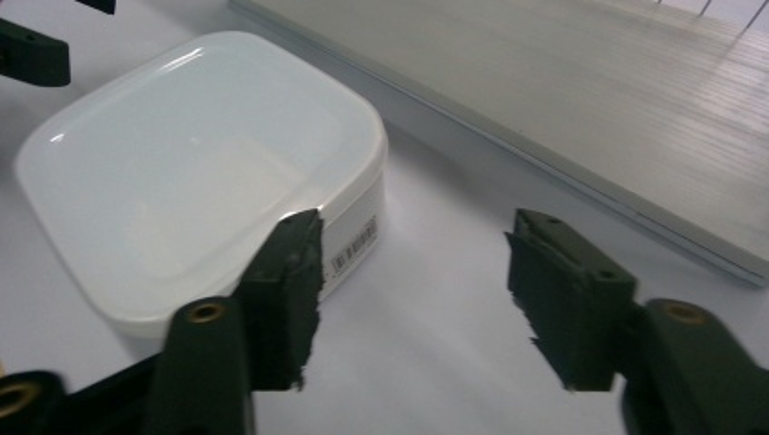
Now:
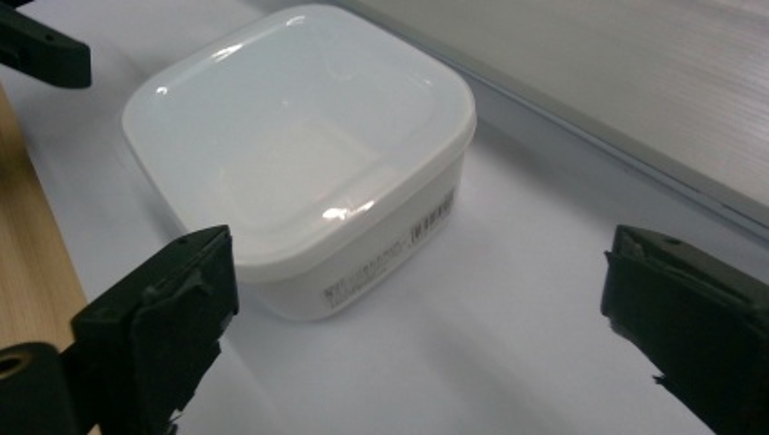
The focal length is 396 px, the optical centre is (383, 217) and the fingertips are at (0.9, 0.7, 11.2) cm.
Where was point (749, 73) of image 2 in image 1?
[659, 82]
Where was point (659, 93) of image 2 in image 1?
[577, 104]
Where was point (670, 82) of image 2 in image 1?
[588, 93]
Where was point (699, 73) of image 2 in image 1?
[614, 83]
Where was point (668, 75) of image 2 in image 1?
[586, 86]
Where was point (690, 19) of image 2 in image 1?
[606, 29]
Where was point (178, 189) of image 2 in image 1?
[78, 247]
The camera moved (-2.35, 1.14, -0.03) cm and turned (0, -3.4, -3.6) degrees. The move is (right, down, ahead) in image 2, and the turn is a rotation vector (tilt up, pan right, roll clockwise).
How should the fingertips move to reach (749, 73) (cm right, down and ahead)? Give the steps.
Match in image 1: (659, 82)
Lens distortion: small
With the camera's turn undone = (659, 82) rotated by (0, 3.4, 3.6) degrees = (704, 95)
Shift in x = 704 - 749 = -45 px
Pixels from centre = 704 - 383 = 321 px
Depth = (focal length * move right - pixels from centre * move ahead) / shift = (396 * (-2.35) - 321 * (-0.03)) / (-45) = (-930.6 - (-9.63)) / (-45) = -920.97 / (-45) = 20.5 cm
Right of the camera ~ 19.1 cm
Down from the camera ~ -7.5 cm
Offset = (right, down, depth) - fingertips = (19.1, -7.5, 20.5) - (0.9, 0.7, 11.2) = (18.2, -8.2, 9.3) cm
Between the fingers? no
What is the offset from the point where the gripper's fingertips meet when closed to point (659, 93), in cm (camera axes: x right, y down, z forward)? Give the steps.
Match in image 1: (577, 104)
Lens distortion: small
With the camera's turn undone = (577, 104) rotated by (0, 3.4, 3.6) degrees = (614, 114)
Shift in x = 614 - 659 = -45 px
Pixels from centre = 614 - 383 = 231 px
Depth = (focal length * move right - pixels from centre * move ahead) / shift = (396 * (-2.35) - 231 * (-0.03)) / (-45) = (-930.6 - (-6.93)) / (-45) = -923.67 / (-45) = 20.5 cm
Right of the camera = (x - centre x) * depth / focal length = (659 - 383) * 20.5 / 396 = 14.3 cm
Down from the camera = (y - centre y) * depth / focal length = (93 - 217) * 20.5 / 396 = -6.4 cm
Offset = (right, down, depth) - fingertips = (14.3, -6.4, 20.5) - (0.9, 0.7, 11.2) = (13.4, -7.1, 9.3) cm
Between the fingers? no
